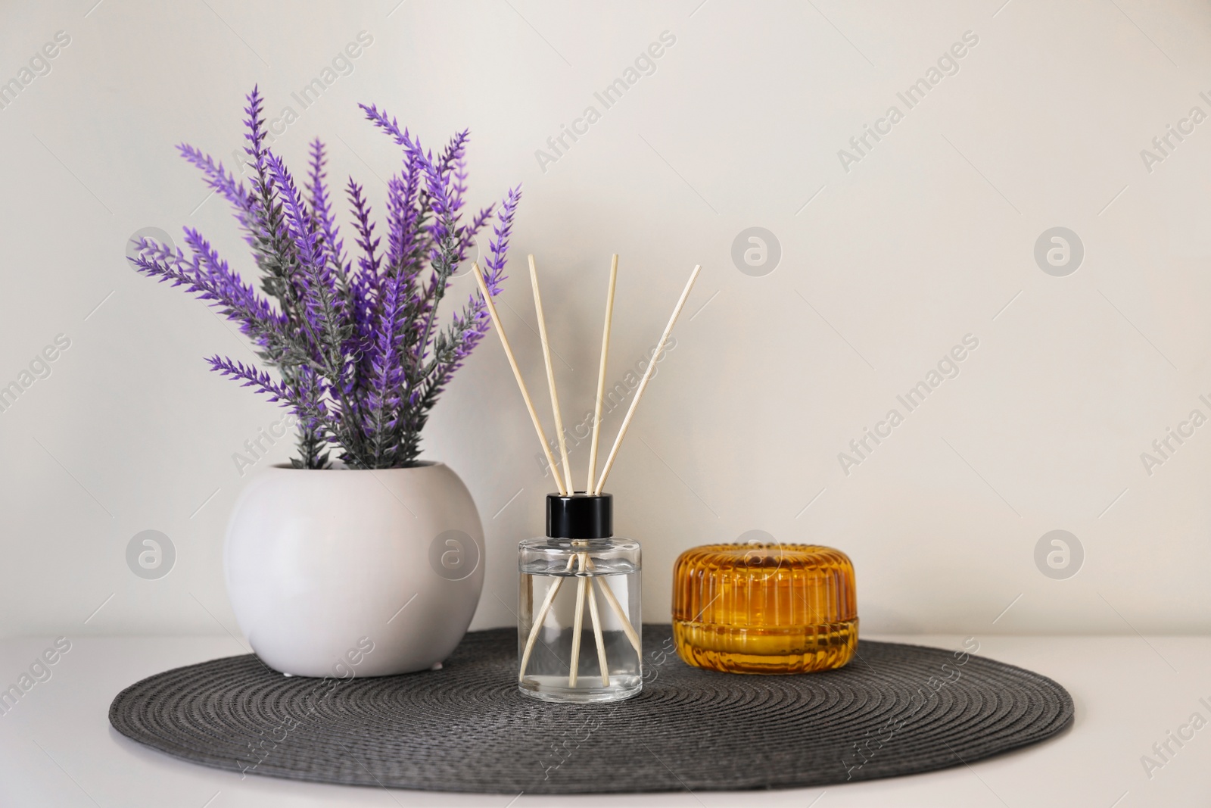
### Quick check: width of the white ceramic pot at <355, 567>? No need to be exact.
105 mm

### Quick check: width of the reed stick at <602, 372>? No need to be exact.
3 mm

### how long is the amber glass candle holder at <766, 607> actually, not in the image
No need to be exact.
77 mm

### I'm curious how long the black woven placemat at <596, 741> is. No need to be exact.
358 mm

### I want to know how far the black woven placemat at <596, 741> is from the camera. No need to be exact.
542 mm

